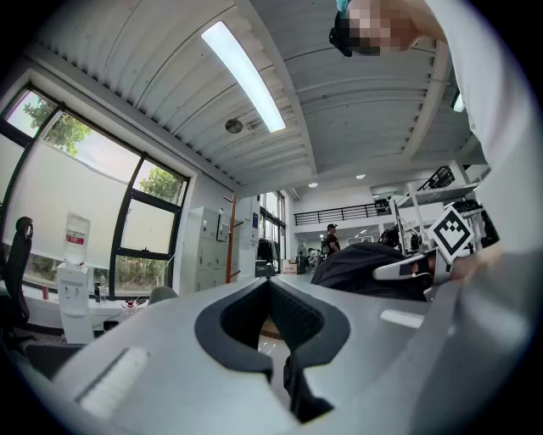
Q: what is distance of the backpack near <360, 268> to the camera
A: ~0.197 m
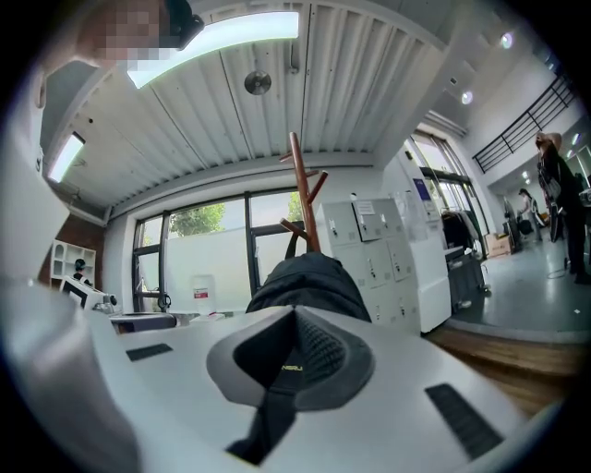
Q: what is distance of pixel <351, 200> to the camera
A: ~1.449 m
